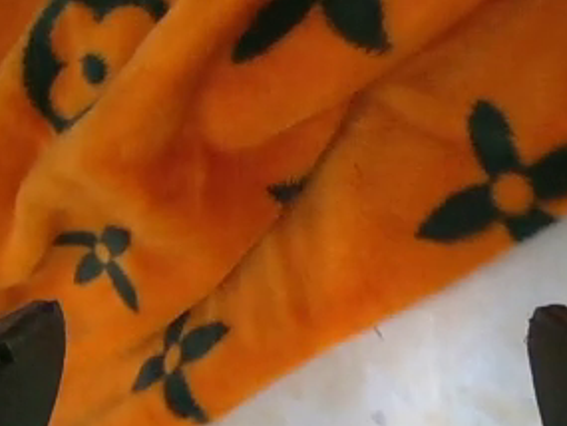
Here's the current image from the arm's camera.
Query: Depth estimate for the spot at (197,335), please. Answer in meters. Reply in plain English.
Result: From the lens, the spot at (197,335) is about 0.274 m away.
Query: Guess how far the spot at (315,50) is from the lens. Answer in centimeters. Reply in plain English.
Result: Seen from the camera, the spot at (315,50) lies at a depth of 20.4 cm.
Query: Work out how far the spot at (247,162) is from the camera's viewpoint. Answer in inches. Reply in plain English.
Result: From the lens, the spot at (247,162) is about 9.4 in away.
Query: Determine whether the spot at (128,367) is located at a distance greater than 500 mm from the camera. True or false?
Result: false
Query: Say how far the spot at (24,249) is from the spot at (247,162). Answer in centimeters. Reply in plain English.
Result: The spot at (24,249) and the spot at (247,162) sit about 9.3 cm from each other.
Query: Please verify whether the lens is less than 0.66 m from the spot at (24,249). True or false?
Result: true
